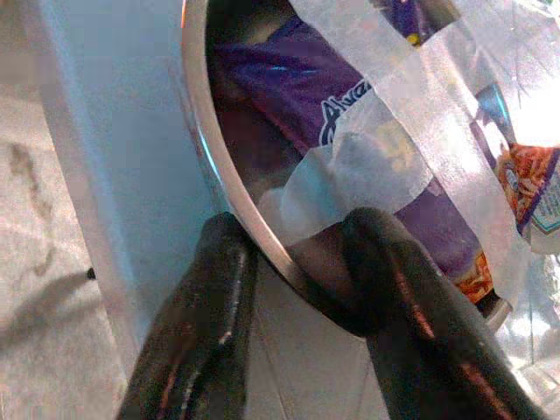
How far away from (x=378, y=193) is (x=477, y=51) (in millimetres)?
87

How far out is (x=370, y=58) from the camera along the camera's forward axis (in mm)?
121

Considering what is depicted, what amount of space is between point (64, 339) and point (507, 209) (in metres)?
0.741

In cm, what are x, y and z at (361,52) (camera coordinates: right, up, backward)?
(2.8, 5.3, -12.1)

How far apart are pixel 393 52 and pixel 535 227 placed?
8.9 centimetres

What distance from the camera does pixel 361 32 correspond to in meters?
0.123

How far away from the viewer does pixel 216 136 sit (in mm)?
84

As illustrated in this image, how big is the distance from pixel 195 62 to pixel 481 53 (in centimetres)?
12.3

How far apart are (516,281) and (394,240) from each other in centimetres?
7.9

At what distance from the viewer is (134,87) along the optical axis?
0.110m

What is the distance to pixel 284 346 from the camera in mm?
95

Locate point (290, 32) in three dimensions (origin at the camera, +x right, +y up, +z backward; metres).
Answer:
(0.004, 0.061, -0.123)

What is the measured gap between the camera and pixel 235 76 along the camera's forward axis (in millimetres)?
114

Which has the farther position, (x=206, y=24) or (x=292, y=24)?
(x=292, y=24)

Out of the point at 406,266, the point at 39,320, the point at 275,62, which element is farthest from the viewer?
the point at 39,320

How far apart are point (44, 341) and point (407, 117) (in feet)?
2.421

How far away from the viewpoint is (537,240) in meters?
0.145

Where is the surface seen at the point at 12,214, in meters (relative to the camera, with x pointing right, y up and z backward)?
(-0.507, -0.016, -0.664)

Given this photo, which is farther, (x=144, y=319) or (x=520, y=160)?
(x=520, y=160)

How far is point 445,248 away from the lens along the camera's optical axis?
0.376ft

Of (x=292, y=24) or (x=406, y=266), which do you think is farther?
(x=292, y=24)

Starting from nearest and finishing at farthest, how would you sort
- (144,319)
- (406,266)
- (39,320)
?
(406,266), (144,319), (39,320)

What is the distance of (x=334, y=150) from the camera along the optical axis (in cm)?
11.3
